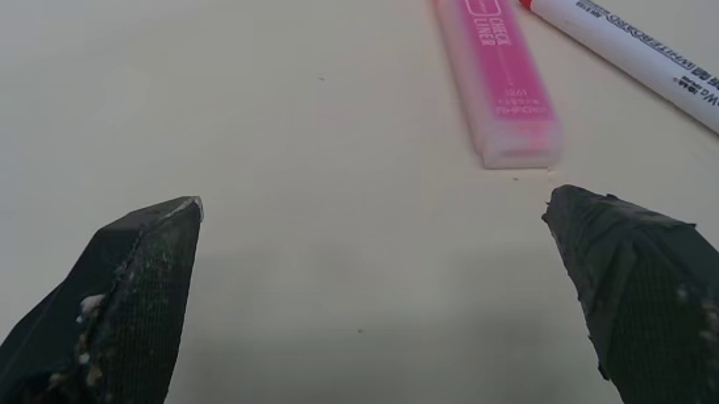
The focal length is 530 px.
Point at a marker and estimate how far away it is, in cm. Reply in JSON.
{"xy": [641, 59], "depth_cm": 17.1}
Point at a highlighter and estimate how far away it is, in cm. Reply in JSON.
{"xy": [491, 65], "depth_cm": 16.0}
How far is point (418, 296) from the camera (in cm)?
12.7
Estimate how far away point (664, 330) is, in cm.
6.9
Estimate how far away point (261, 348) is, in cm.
11.6
